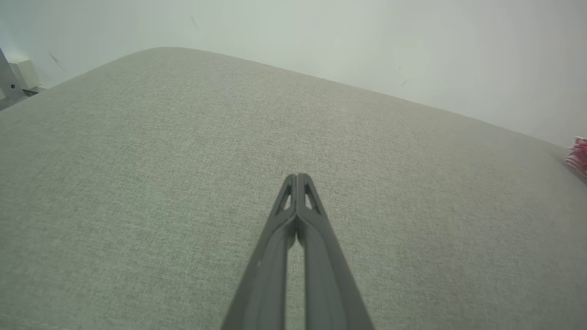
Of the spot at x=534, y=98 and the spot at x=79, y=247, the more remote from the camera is the spot at x=534, y=98.
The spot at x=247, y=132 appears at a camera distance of 24.3 cm.
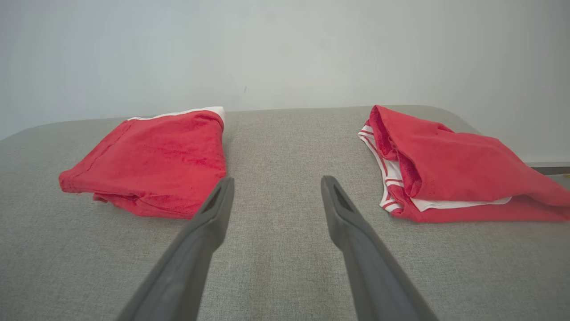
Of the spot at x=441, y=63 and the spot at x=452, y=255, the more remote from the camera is the spot at x=441, y=63.
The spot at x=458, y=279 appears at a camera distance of 18.7 cm.
